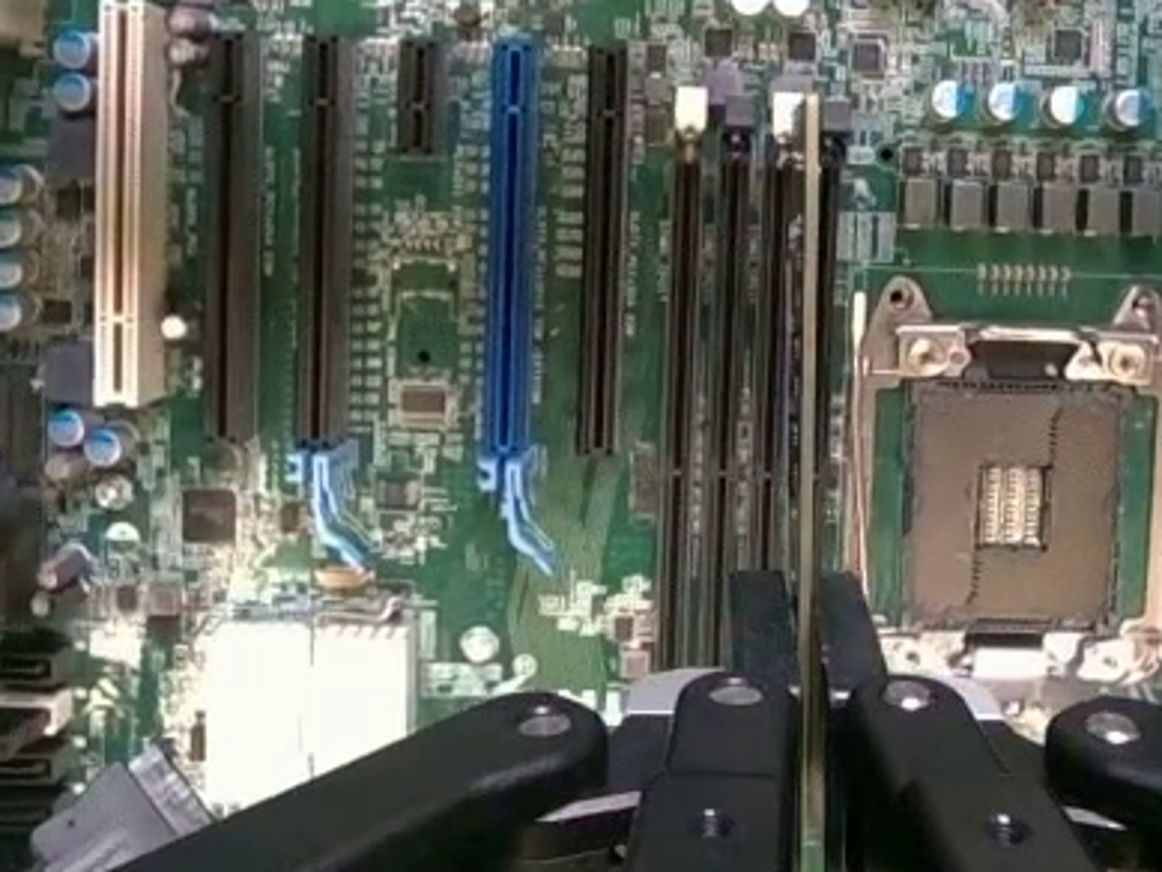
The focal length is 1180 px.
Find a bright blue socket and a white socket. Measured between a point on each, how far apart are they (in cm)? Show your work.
Bright blue socket: pixel (512, 291), depth ≈ 25.5 cm
White socket: pixel (126, 228), depth ≈ 24.2 cm
Gap in the image plane ≈ 7.9 cm
Depth gap = 25.5 - 24.2 = 1.3 cm
Straight-line distance = √(gap in the image plane² + depth gap²) = √(7.9² + 1.3²) = 8.0 cm
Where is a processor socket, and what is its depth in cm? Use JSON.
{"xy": [1002, 482], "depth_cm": 26.8}
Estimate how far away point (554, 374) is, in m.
0.26
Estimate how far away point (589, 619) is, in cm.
26.6
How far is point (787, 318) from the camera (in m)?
0.26
